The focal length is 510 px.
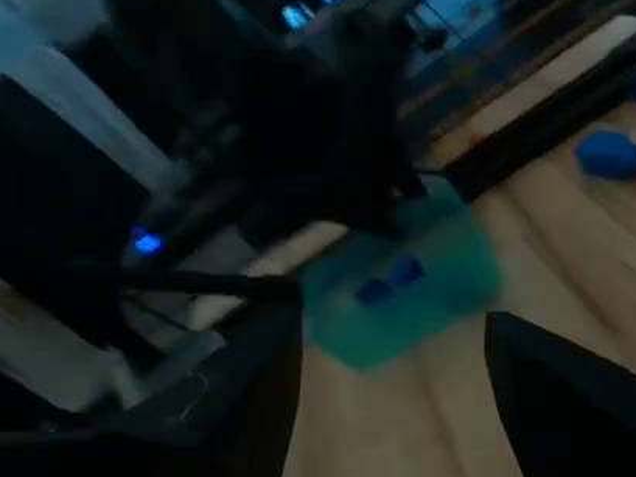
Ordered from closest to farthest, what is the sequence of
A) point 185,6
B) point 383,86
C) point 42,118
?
1. point 185,6
2. point 383,86
3. point 42,118

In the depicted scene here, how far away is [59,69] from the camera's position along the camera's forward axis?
4.091 metres

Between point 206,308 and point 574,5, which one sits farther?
point 574,5

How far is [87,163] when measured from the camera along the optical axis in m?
3.762

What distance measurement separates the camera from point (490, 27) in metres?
3.240

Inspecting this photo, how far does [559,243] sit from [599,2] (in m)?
2.777

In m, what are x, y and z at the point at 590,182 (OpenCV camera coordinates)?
(0.263, -0.054, 0.470)

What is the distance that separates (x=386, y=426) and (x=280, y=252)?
0.405 m

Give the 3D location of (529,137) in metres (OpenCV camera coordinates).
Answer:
(0.240, -0.115, 0.557)

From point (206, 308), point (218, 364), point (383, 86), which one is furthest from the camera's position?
point (206, 308)

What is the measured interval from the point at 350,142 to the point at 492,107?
1.283 feet

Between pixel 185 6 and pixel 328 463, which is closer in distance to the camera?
pixel 185 6

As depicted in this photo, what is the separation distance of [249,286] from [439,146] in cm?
32.7

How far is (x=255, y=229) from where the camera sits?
35.7 cm

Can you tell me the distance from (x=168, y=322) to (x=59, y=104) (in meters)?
4.098

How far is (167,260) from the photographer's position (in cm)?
99.7

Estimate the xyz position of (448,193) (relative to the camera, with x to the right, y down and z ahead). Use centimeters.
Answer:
(13.1, -4.5, 49.6)

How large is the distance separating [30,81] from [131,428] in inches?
187.75

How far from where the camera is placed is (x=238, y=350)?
0.274 feet

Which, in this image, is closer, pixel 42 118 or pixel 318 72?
pixel 318 72

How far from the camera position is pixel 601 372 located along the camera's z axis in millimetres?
72

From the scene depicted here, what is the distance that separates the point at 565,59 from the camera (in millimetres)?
655

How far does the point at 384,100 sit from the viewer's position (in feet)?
1.237
